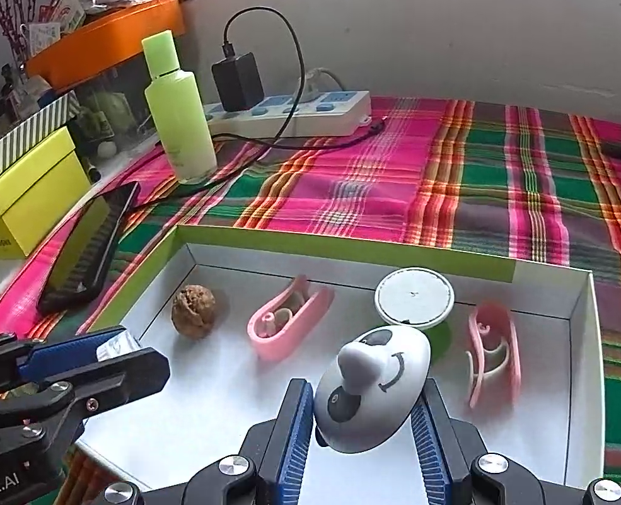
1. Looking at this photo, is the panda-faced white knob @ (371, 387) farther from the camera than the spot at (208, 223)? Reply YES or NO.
NO
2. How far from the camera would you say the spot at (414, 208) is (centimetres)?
That's 25.3 centimetres.
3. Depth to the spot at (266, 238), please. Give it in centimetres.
About 21.7 centimetres.
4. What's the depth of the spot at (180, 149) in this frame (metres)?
It's about 0.350 metres away.
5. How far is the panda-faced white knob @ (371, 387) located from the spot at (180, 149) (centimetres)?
Close to 31.8 centimetres.
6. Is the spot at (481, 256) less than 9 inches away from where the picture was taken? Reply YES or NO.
YES
